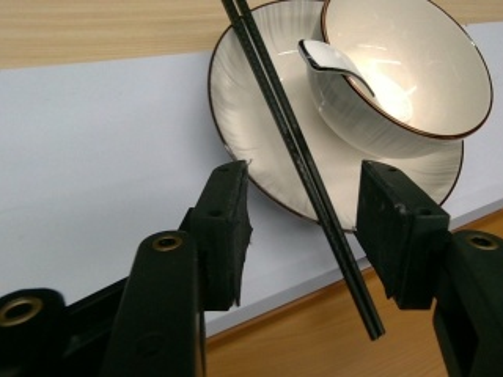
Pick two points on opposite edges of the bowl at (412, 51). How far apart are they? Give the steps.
Physical size ≈ 11.3 cm
Edge pixels: (308, 79), (489, 79)
Size in pixels = 489 − 308 = 181 px
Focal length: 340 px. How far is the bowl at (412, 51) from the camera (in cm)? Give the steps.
Distance from the camera = focal length × physical size ÷ size in pixels = 340 × 11.3 ÷ 181 = 21.2 cm
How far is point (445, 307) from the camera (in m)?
0.077
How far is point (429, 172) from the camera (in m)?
0.237
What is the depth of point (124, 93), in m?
0.213
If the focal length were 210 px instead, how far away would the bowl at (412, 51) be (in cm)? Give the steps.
Distance from the camera = focal length × physical size ÷ size in pixels = 210 × 11.3 ÷ 181 = 13.1 cm
